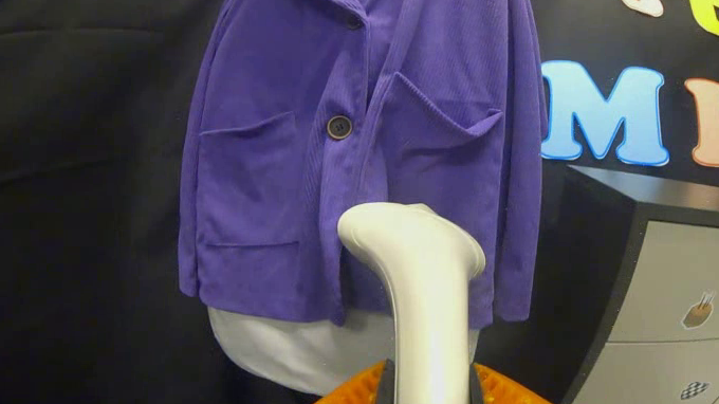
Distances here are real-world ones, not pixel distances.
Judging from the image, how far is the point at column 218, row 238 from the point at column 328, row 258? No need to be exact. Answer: about 0.16m
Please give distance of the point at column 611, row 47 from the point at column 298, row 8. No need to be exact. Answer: about 0.82m
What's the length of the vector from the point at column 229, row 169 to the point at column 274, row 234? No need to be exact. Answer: about 0.09m
